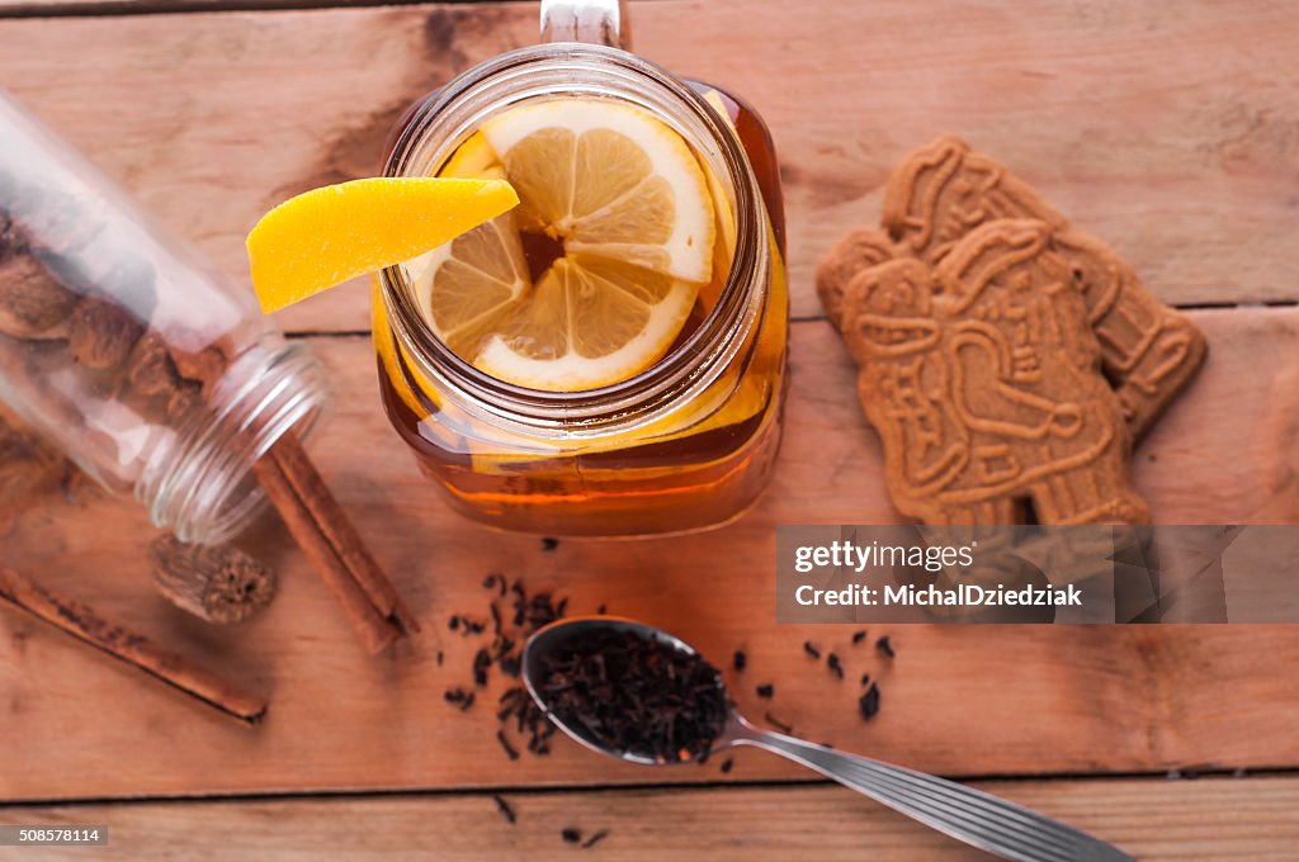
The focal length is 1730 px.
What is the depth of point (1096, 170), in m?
0.403
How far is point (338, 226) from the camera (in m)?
0.297
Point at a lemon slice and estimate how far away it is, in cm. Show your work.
Pixel: (577, 247)
Edges: (486, 372), (660, 122)
Apparent span = √((660 − 486)² + (372 − 122)²) = 305 px
Real span ≈ 5.4 cm
Depth = focal length × real span ÷ apparent span = 1730 × 5.4 ÷ 305 = 30.6 cm
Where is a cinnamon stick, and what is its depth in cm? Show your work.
Pixel: (326, 557)
Edges: (259, 462), (386, 645)
Apparent span = √((386 − 259)² + (645 − 462)²) = 223 px
Real span ≈ 5.0 cm
Depth = focal length × real span ÷ apparent span = 1730 × 5.0 ÷ 223 = 38.8 cm
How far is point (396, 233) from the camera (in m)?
0.292
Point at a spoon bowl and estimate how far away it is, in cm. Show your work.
Pixel: (574, 633)
Edges: (529, 638), (716, 744)
Apparent span = √((716 − 529)² + (744 − 638)²) = 215 px
Real span ≈ 4.9 cm
Depth = focal length × real span ÷ apparent span = 1730 × 4.9 ÷ 215 = 39.4 cm
